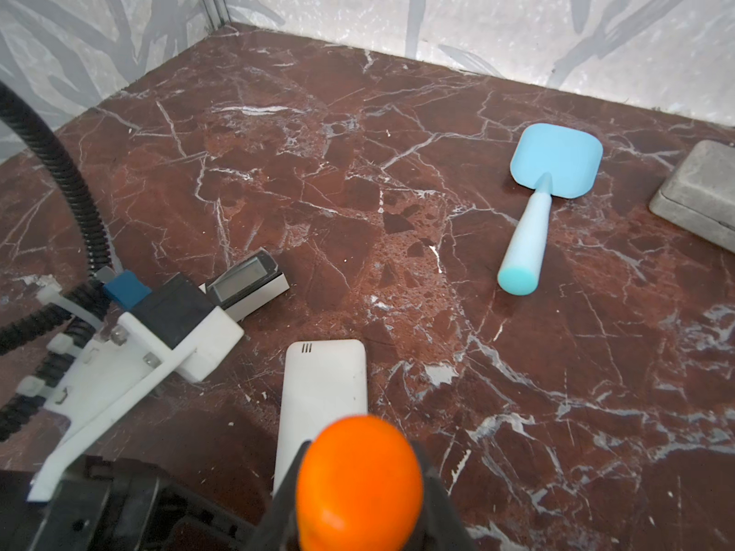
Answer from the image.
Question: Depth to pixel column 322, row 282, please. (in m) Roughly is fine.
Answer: 0.25m

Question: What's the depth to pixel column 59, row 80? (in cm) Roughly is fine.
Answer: 43cm

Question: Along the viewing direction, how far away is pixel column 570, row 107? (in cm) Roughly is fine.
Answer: 36cm

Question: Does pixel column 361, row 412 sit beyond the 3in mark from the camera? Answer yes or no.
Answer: Yes

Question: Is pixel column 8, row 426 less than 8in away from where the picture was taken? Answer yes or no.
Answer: Yes

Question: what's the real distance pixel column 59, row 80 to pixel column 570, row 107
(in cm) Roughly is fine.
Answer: 69cm

